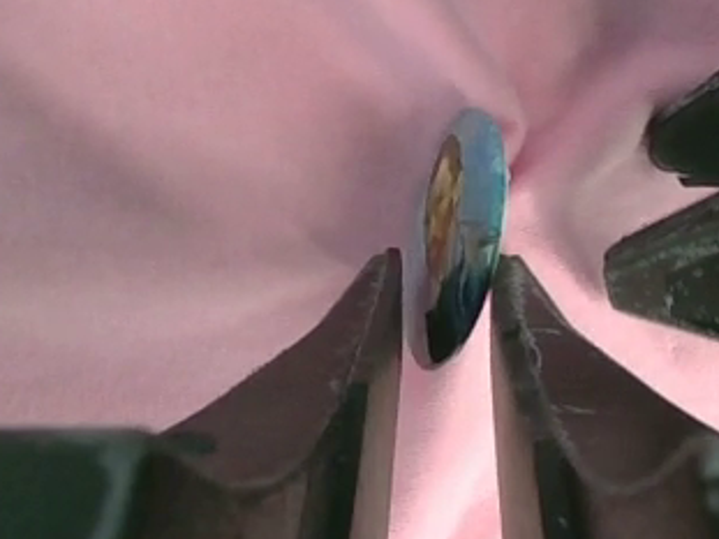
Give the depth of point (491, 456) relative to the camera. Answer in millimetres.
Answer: About 189 millimetres.
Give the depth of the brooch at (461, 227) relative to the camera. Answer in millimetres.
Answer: About 141 millimetres.
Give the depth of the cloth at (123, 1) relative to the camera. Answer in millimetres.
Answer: About 143 millimetres.
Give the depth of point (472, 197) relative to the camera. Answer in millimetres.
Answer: About 143 millimetres.
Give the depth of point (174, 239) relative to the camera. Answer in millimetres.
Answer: About 158 millimetres.
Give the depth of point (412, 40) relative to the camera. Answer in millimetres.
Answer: About 155 millimetres.
